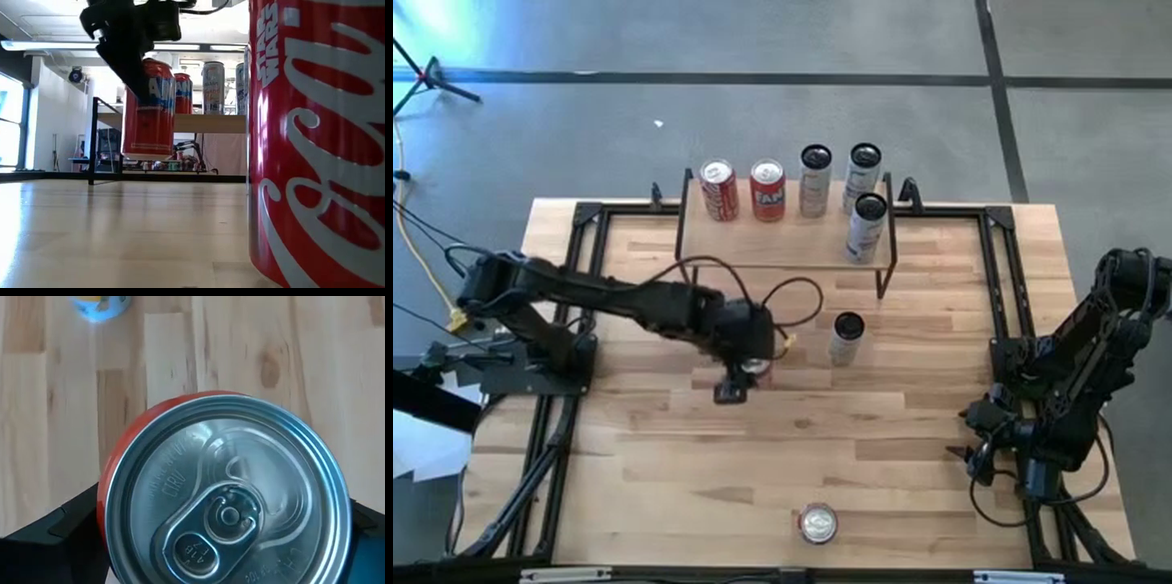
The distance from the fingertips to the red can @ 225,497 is 0.035 m.
